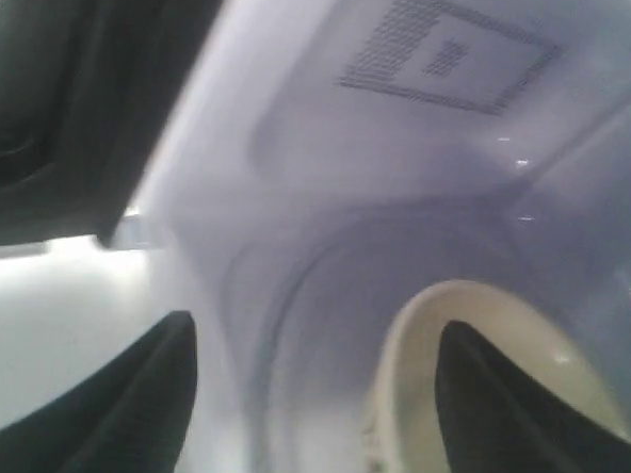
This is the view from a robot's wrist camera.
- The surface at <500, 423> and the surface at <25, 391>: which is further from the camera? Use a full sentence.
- Looking at the surface at <500, 423> and the surface at <25, 391>, the one further back is the surface at <25, 391>.
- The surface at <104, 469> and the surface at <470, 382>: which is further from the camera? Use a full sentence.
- Looking at the surface at <104, 469> and the surface at <470, 382>, the one further back is the surface at <470, 382>.
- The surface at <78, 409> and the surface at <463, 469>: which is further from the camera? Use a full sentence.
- Looking at the surface at <78, 409> and the surface at <463, 469>, the one further back is the surface at <463, 469>.
